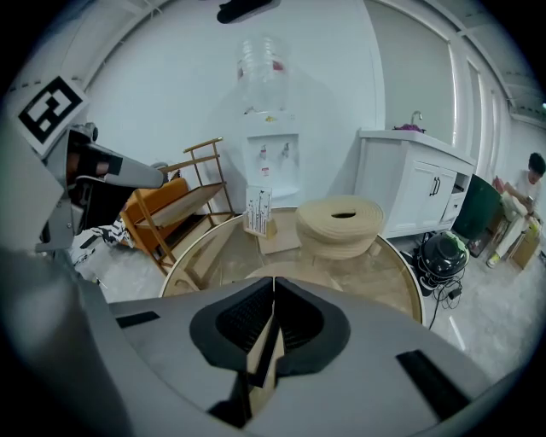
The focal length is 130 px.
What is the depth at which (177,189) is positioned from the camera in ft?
3.34

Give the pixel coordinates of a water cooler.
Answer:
(272,140)

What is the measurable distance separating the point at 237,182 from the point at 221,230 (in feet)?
2.46

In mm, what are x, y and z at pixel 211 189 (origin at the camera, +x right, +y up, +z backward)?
(-457, 173, -868)

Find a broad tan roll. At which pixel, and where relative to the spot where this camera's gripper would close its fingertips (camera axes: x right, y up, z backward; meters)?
(341,224), offset (0.143, 0.032, -0.138)

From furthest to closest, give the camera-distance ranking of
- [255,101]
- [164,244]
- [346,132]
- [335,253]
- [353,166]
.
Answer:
[353,166]
[346,132]
[255,101]
[164,244]
[335,253]

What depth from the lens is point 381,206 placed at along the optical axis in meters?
0.67

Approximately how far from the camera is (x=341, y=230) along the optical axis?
233 millimetres

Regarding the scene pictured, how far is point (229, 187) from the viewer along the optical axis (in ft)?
3.66

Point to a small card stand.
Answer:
[258, 212]

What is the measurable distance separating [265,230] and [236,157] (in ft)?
2.77

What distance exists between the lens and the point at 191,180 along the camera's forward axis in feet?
3.66

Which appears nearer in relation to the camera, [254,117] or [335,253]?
[335,253]

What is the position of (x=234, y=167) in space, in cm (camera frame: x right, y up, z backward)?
(-33.8, 38.8, -102.3)

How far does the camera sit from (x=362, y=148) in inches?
31.05

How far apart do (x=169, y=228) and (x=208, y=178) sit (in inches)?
22.14

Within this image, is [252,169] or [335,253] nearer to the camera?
[335,253]

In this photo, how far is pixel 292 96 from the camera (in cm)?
70.9

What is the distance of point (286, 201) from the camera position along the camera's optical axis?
0.68 metres

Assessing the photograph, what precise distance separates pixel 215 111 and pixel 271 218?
3.379ft
